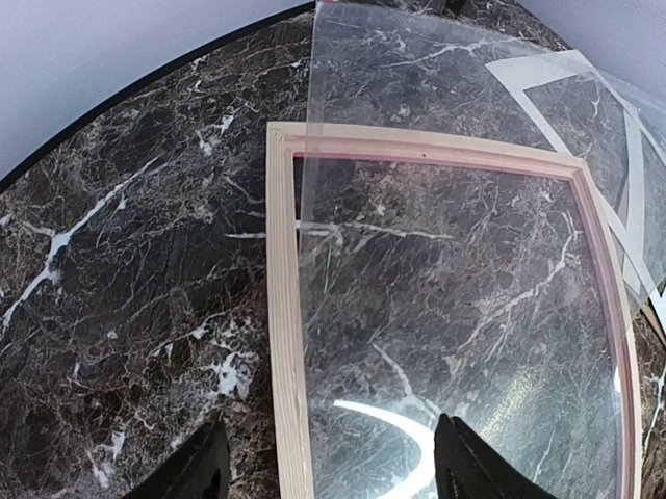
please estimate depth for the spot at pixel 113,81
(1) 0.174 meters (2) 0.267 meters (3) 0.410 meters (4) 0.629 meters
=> 2
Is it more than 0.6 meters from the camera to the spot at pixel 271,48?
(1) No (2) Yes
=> 1
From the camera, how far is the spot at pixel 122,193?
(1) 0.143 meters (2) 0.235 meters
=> 2
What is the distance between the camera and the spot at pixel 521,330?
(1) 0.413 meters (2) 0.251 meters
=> 2
